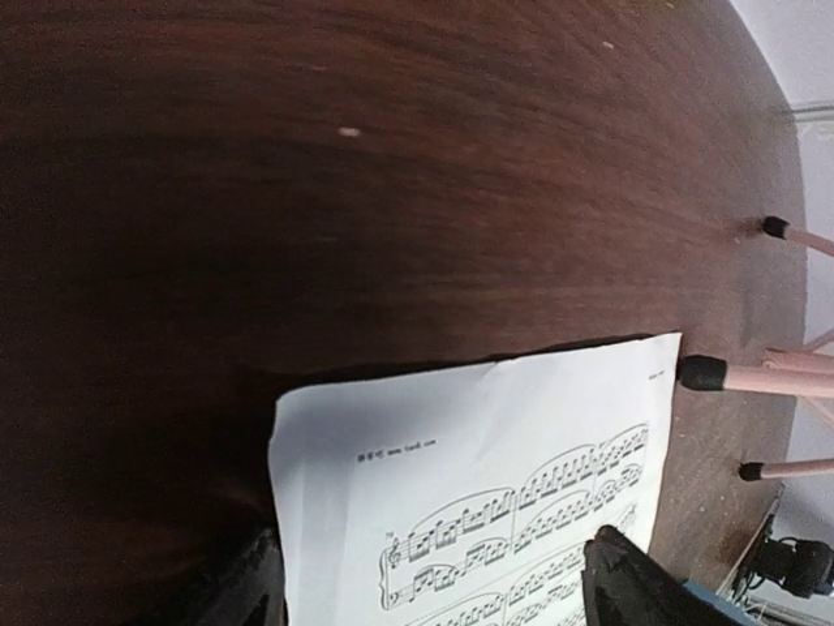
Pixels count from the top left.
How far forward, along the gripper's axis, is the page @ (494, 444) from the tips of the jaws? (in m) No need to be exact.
Approximately 0.04 m.
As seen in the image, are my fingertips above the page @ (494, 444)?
No.
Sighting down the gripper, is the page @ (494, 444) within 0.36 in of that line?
No.
